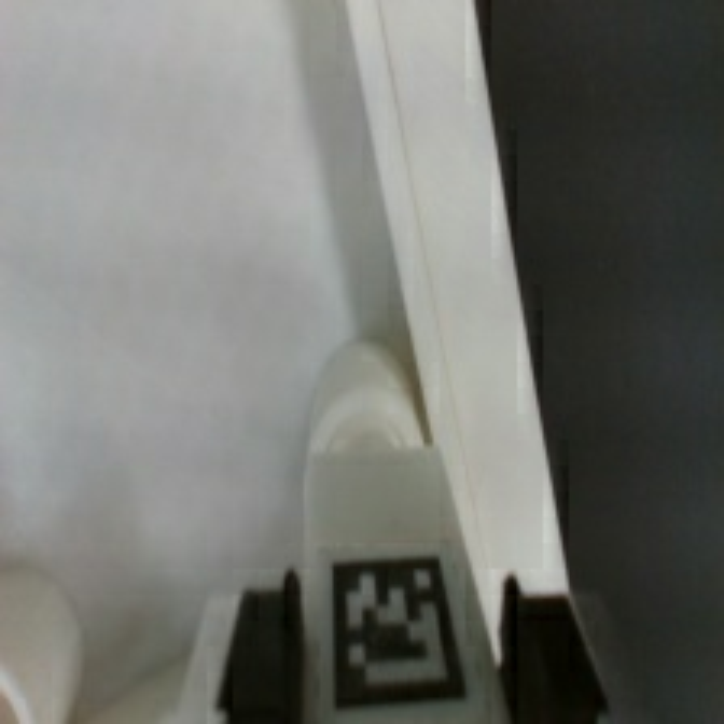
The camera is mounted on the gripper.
how far between the surface at (11, 134) and the surface at (696, 389)
[cm]
Roughly 21.1 cm in a straight line.
Find the depth of the surface at (11, 134). [cm]
14.2 cm or so.
Is the surface at (570, 282) less than 10 cm from the camera?
No
How much distance separates the camera from the surface at (292, 408)? [cm]
About 15.7 cm from the camera.
What is the depth value of the surface at (622, 205)? [cm]
The camera is 15.5 cm from the surface at (622, 205).
Need depth of the surface at (696, 389) from the camera. [cm]
About 16.5 cm.
Q: distance between the surface at (140, 366) and the surface at (622, 205)? [cm]
Around 14.8 cm, point to point.
Could you work out the distance between the surface at (379, 331) and the surface at (292, 408)? [cm]
Just about 3.0 cm.
